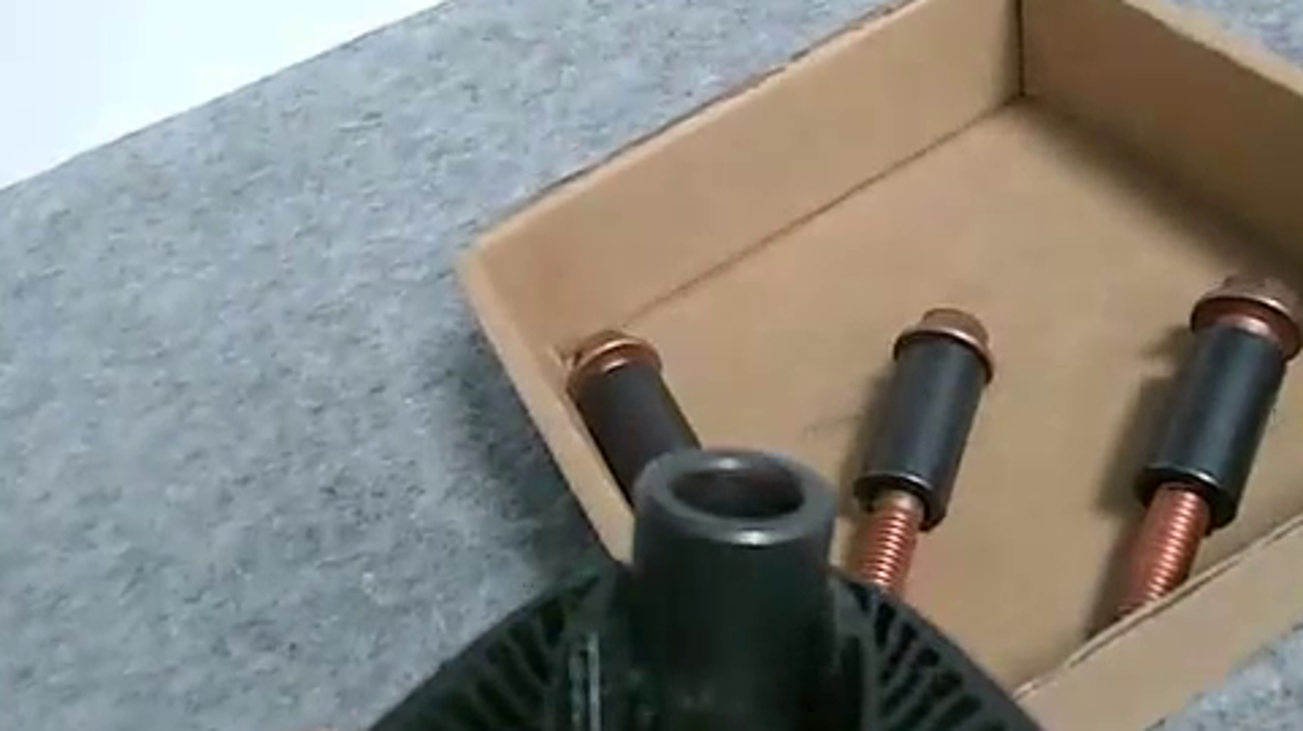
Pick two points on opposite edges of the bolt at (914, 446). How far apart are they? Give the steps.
True span ≈ 1.7 cm
Edge pixels: (873, 433), (960, 462)
Span in pixels = √((960 - 873)² + (462 - 433)²) = 92 px
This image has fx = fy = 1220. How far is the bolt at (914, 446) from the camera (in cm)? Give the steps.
Depth = focal length × true span / span in pixels = 1220 × 1.7 / 92 = 22.5 cm
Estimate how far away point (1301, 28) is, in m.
0.29
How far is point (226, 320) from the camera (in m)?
0.32
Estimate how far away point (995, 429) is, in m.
0.23
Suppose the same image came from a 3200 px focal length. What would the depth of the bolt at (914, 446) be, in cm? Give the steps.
Depth = focal length × true span / span in pixels = 3200 × 1.7 / 92 = 59.1 cm
